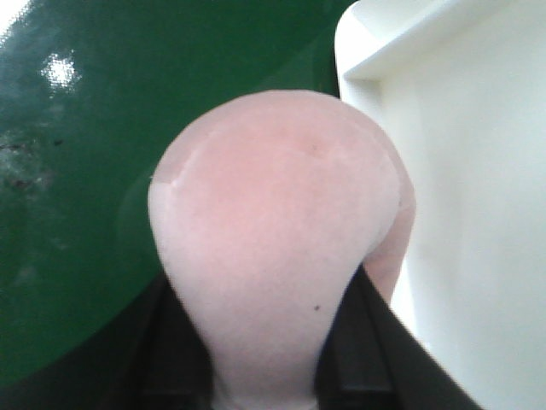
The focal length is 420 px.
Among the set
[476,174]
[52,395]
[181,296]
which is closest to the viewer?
[52,395]

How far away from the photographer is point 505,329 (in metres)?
0.186

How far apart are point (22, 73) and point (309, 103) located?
14.5cm

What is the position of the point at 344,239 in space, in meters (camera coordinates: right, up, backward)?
(0.017, -0.011, -0.086)

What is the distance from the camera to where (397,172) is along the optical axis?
10.3 centimetres

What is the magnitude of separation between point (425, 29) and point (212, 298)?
16.3 centimetres

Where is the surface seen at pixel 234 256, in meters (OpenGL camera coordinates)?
(-0.005, -0.014, -0.081)

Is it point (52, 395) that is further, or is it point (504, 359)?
point (504, 359)

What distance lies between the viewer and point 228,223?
0.083 meters

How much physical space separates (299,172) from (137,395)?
0.050m

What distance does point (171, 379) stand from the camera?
0.077 m

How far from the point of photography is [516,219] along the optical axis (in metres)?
0.168

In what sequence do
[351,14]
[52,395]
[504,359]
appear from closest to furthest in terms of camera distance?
[52,395] < [504,359] < [351,14]

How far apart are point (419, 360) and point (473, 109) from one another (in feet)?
0.453

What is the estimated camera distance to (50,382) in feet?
0.218

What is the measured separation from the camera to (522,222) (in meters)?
0.162

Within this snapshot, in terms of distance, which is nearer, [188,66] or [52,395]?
[52,395]

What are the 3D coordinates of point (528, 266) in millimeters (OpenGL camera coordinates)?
(98, -29, -156)

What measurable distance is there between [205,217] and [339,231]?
2.7 centimetres

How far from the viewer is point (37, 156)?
178 millimetres

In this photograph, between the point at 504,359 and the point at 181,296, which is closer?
the point at 181,296

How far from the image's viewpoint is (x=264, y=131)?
92mm
